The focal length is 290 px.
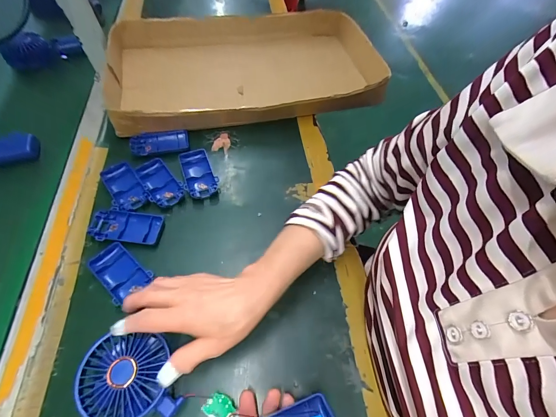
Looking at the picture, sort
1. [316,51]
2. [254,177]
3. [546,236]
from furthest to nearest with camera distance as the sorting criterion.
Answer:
[316,51] → [254,177] → [546,236]

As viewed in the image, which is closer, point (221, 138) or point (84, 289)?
point (84, 289)

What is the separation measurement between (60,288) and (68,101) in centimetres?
66.0

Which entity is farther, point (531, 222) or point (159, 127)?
point (159, 127)

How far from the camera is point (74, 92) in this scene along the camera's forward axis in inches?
30.18

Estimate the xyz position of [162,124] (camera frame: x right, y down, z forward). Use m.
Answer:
(-0.199, -0.145, 0.492)

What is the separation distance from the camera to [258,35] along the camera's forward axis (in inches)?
26.82

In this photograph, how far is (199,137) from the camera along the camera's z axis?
1.696 ft

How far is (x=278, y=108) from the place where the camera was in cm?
50.2

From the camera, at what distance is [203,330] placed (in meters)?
0.255

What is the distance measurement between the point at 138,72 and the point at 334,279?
2.055 ft

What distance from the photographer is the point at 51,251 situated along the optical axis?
38.3cm

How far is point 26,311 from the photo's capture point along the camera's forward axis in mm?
341

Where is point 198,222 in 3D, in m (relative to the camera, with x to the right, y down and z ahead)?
(-0.119, 0.021, 0.427)

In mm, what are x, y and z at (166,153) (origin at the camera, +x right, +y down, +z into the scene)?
(-184, -91, 471)

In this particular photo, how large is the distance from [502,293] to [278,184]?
0.358 metres

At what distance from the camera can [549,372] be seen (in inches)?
5.99

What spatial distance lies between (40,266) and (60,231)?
0.053m

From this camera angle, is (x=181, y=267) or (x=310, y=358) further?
(x=181, y=267)

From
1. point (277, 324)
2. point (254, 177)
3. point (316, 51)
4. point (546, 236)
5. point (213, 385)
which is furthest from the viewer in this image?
point (316, 51)

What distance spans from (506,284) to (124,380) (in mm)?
325

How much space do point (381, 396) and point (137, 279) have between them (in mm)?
315

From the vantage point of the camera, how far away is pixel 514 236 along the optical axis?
7.01 inches
